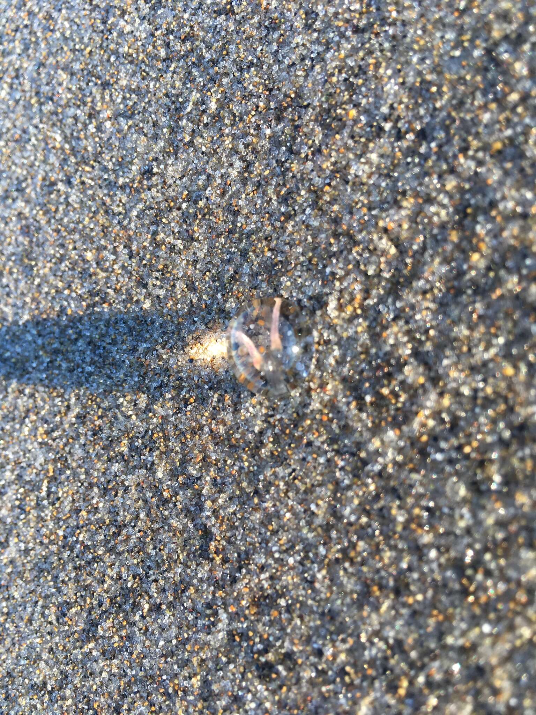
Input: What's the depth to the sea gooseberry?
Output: 11.5 cm.
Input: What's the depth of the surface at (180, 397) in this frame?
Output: 12.3 cm.
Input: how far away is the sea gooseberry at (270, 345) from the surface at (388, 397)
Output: 1.9 cm.
